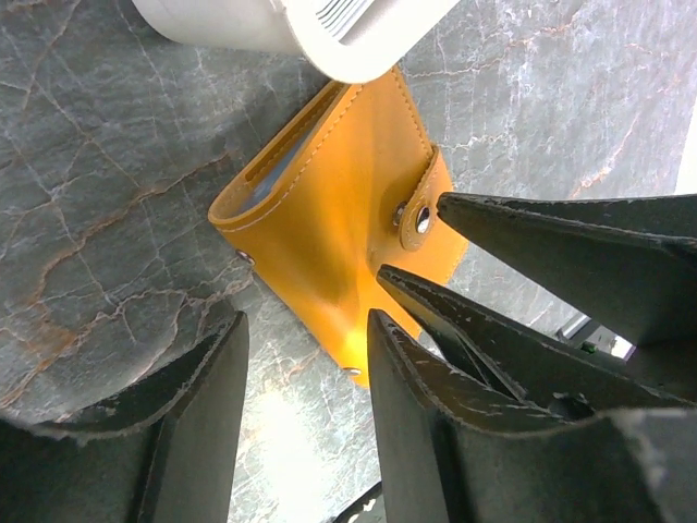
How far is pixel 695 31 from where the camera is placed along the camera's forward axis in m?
0.447

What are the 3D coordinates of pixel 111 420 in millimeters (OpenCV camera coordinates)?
(-35, 23, 66)

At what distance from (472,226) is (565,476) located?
0.126 m

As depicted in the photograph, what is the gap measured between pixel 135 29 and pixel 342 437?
17.3 centimetres

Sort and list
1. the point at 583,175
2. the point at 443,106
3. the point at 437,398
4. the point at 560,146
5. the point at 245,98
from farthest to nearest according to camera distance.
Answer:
the point at 583,175 → the point at 560,146 → the point at 443,106 → the point at 245,98 → the point at 437,398

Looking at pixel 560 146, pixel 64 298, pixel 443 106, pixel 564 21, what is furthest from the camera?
pixel 560 146

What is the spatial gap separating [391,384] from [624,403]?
0.146 ft

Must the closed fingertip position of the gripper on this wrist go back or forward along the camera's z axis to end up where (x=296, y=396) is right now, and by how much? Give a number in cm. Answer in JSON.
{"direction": "forward", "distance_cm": 3.1}

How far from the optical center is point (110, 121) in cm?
10.8

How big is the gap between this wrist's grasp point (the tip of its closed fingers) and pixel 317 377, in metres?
0.045

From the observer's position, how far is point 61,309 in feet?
0.359

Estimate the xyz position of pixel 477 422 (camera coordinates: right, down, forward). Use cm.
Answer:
(1.8, 2.3, 6.8)

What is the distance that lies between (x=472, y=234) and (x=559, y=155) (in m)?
0.169

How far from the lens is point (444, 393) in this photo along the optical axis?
0.276ft

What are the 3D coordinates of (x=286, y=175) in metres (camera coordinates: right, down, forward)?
(-0.016, -0.022, 0.122)

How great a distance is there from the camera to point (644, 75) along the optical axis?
378 millimetres

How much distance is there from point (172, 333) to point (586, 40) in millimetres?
287

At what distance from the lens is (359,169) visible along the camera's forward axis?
0.466 ft

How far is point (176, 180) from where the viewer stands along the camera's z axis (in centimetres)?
12.3

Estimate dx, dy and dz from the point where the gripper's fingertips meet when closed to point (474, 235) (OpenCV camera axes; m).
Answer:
(0.056, -0.028, 0.015)

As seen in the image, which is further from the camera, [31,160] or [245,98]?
[245,98]

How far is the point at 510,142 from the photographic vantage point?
0.251 metres

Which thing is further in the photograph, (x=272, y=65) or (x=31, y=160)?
(x=272, y=65)

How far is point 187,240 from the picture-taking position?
0.426 ft

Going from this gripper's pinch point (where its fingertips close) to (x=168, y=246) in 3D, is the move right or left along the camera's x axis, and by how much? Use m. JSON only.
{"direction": "left", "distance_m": 0.036}

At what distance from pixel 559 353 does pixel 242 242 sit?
83 mm

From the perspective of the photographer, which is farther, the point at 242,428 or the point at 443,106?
the point at 443,106
